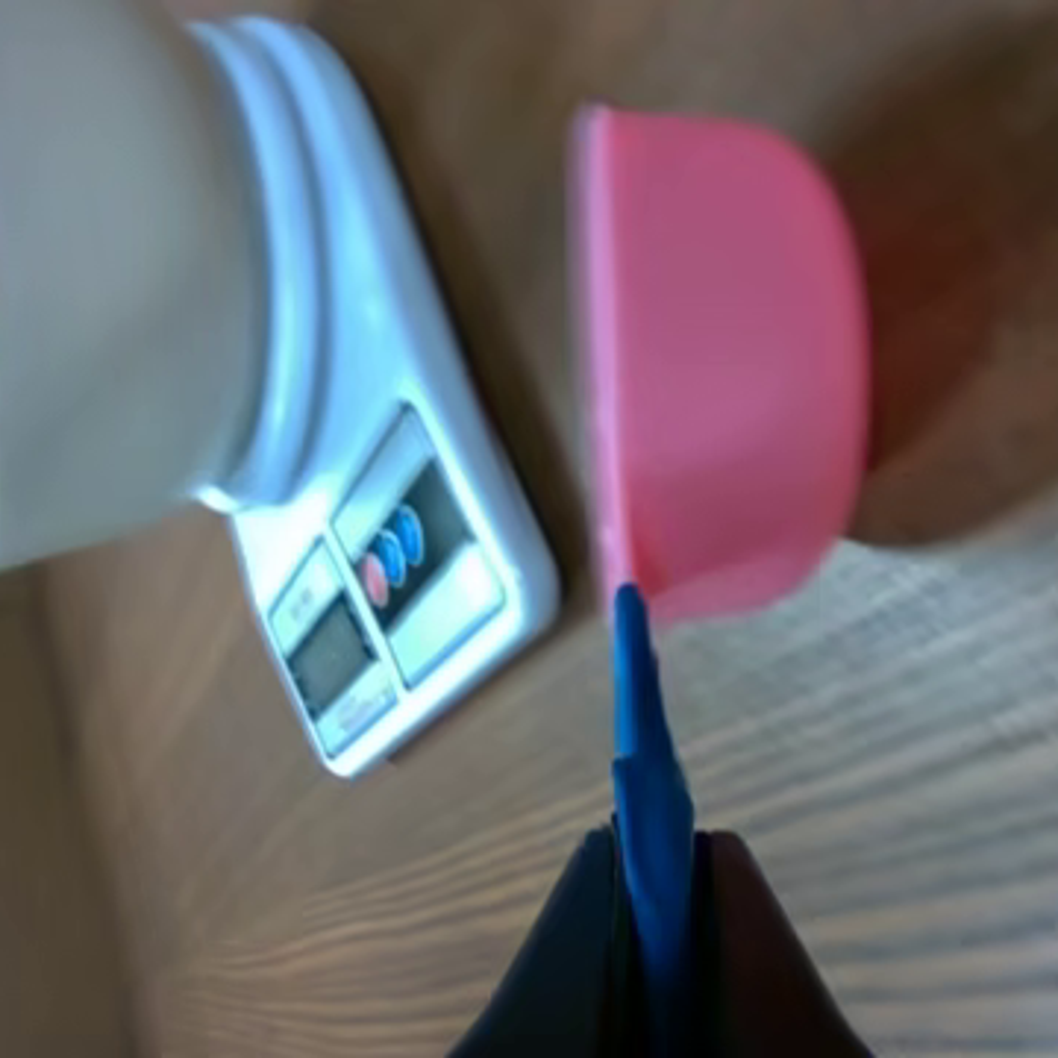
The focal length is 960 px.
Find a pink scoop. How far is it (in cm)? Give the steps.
Location: (721, 280)
Opposite edges: (707, 121), (746, 607)
Size in pixels = sqrt((746 - 707)^2 + (607 - 121)^2) = 488 px
Physical size: about 7.0 cm
Distance from the camera = focal length * physical size / size in pixels = 960 * 7.0 / 488 = 13.8 cm
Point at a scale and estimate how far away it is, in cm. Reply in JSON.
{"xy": [389, 539], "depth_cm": 24.7}
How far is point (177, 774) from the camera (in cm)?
55.2
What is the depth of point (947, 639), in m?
0.148
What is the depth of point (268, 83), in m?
0.244
